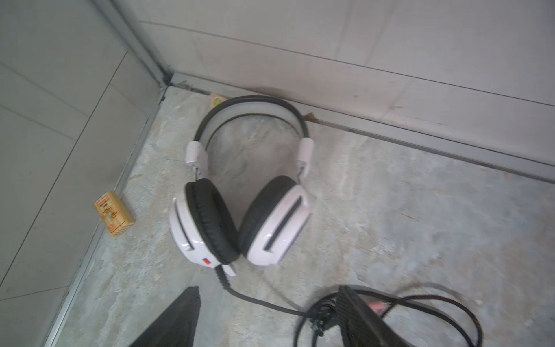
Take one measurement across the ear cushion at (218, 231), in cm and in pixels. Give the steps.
Real span: about 8.9 cm
Edges: (195, 181), (232, 261)
Span in the image = sqrt((232 - 195)^2 + (261 - 181)^2) = 88 px
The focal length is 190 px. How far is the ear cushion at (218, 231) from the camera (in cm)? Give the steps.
Depth = focal length * real span / span in the image = 190 * 8.9 / 88 = 19.2 cm
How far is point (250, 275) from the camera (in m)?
0.266
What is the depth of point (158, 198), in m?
0.300
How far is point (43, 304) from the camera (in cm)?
29.2
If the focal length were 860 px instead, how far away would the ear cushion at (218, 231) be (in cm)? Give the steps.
Depth = focal length * real span / span in the image = 860 * 8.9 / 88 = 87.0 cm
